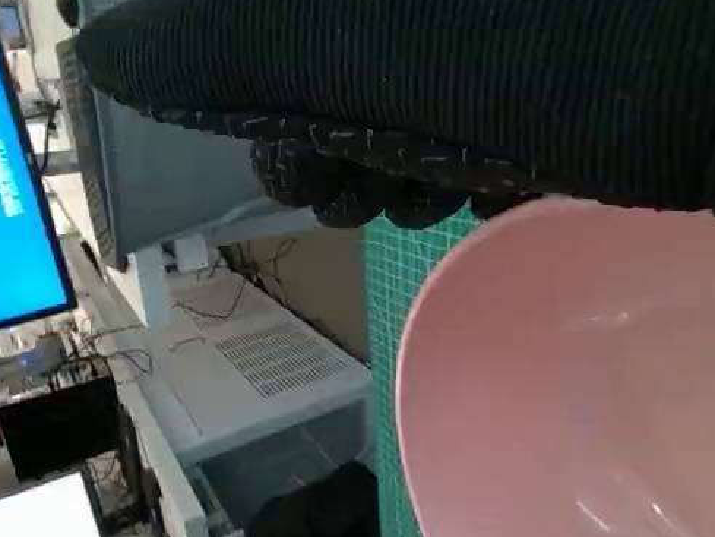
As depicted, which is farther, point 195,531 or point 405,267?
point 195,531

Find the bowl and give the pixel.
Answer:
(611, 420)

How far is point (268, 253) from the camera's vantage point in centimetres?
281.9

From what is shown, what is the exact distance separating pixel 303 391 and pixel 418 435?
5.960 feet

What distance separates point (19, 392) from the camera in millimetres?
1964

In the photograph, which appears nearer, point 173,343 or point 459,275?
point 459,275

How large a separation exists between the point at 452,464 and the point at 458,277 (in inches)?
3.41

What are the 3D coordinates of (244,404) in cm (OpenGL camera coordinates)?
(-37.2, -45.0, -192.4)

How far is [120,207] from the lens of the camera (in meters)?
0.854

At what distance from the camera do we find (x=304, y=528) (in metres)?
1.322

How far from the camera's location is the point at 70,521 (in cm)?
176.2

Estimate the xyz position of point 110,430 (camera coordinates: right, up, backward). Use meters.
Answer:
(-0.880, -0.579, -2.058)

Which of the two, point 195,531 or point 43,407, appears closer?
point 195,531

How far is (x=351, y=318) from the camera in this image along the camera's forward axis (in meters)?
2.246

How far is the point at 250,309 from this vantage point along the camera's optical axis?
268.3cm

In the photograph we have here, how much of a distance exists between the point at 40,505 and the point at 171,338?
83.4 centimetres

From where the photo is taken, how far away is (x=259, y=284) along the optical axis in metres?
2.995

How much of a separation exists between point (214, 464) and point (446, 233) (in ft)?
5.479
